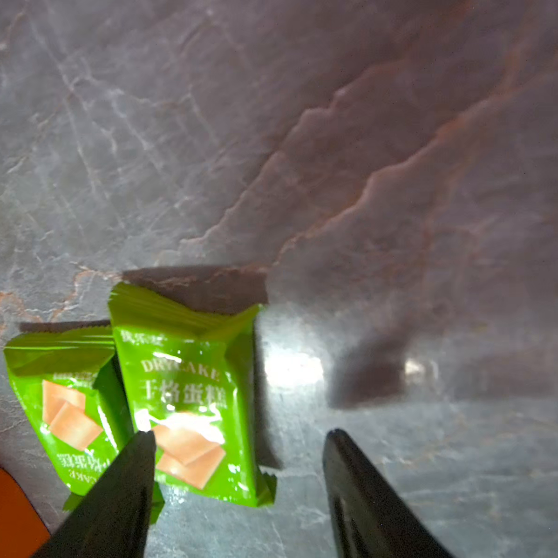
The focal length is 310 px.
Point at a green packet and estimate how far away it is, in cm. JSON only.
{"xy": [186, 353], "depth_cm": 9.4}
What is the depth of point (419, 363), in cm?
9.2
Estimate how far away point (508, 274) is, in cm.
7.8
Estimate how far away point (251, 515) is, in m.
0.135
